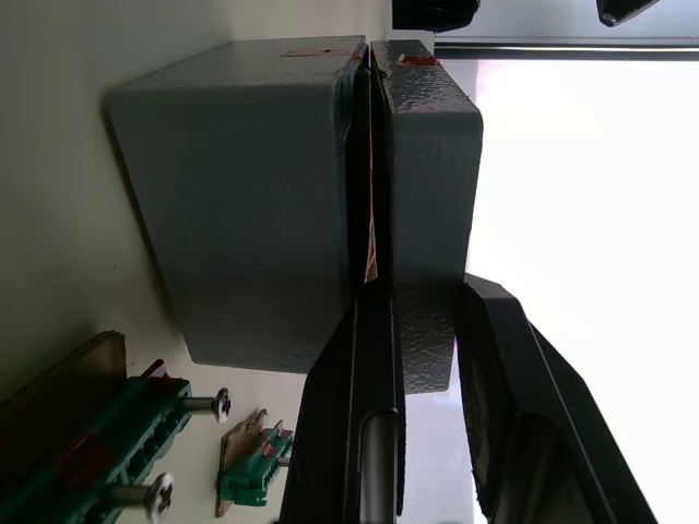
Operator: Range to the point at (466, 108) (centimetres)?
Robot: Approx. 7.2 cm.
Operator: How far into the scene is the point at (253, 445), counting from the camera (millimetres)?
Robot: Approx. 172 mm.
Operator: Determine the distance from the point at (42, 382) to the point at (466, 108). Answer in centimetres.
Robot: Approx. 8.3 cm.
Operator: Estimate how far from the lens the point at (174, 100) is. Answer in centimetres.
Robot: Approx. 7.5 cm.
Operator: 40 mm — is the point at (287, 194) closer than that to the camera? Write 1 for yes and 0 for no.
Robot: 0
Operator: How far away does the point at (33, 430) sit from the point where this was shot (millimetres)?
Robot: Approx. 65 mm.
